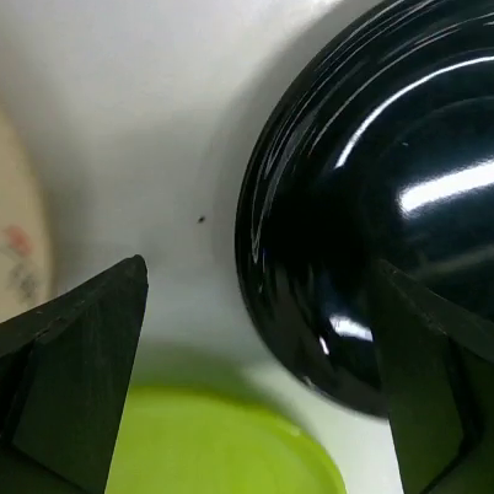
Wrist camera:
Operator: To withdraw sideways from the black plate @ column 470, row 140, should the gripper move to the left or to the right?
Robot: left
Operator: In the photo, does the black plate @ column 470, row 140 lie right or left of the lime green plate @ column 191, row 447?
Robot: right
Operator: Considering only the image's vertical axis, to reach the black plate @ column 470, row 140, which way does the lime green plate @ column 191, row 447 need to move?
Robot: up
